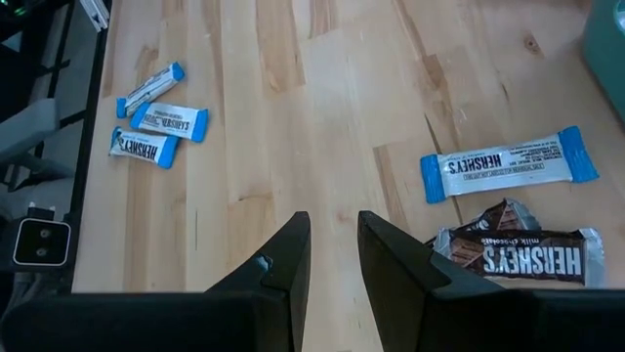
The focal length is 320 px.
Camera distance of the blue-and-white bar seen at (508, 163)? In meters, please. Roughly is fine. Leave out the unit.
0.20
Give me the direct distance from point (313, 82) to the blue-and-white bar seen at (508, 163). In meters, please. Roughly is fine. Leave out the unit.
0.17
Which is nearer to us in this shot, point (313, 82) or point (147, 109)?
point (313, 82)
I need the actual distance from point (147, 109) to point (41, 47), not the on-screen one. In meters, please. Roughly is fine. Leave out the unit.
2.71
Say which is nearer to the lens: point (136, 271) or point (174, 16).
point (136, 271)
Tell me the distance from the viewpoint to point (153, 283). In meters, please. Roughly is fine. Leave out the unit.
0.28
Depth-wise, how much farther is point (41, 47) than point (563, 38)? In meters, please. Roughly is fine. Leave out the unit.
2.02
